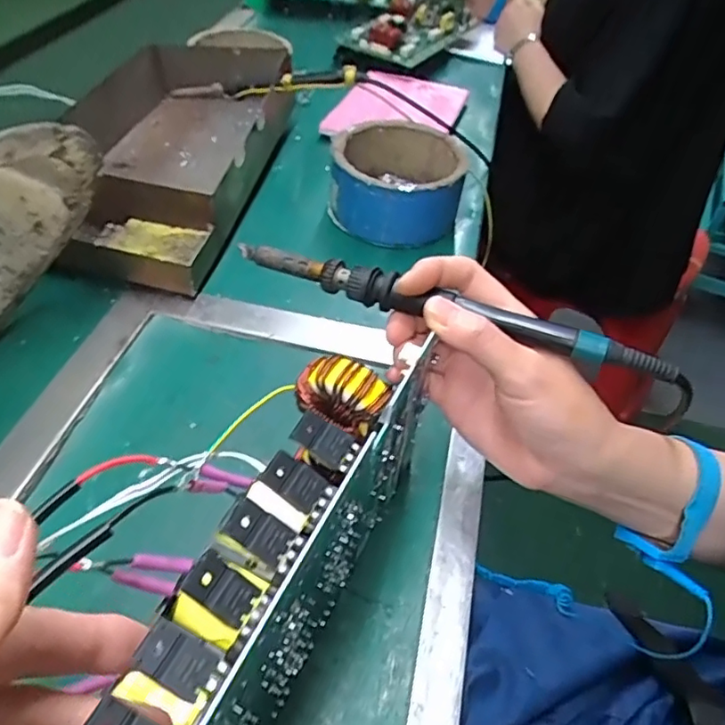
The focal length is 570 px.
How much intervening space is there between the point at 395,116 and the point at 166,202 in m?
0.266

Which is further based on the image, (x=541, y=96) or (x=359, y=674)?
(x=541, y=96)

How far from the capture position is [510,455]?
0.971 feet

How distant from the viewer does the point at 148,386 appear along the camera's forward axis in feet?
1.311

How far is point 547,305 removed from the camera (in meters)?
1.141

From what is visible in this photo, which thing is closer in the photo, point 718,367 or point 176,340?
point 176,340

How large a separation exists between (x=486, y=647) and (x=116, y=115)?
595mm

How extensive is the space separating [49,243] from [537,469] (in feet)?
1.166

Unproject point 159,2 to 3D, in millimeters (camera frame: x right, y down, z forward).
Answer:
(-451, -802, 1266)

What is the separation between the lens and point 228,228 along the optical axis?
1.599 feet

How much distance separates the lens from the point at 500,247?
1.018 m

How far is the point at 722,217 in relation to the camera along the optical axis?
1498 mm

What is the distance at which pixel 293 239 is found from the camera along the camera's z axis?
58.1 centimetres

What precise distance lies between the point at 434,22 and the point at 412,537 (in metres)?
0.755

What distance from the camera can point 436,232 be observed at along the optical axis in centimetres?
51.0

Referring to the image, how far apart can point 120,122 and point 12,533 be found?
0.570 meters

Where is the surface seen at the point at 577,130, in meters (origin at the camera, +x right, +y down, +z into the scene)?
(0.317, -0.342, 0.840)

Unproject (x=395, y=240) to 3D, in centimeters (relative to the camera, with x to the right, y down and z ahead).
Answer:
(2.9, -11.0, 51.0)

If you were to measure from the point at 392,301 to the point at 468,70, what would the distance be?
656 millimetres

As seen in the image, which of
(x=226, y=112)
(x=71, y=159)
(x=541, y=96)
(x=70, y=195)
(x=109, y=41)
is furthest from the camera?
(x=109, y=41)

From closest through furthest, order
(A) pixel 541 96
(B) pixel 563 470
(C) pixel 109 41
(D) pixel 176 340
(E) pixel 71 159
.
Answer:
(B) pixel 563 470 → (E) pixel 71 159 → (D) pixel 176 340 → (A) pixel 541 96 → (C) pixel 109 41

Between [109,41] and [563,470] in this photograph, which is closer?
[563,470]

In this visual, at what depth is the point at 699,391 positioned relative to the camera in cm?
160.8
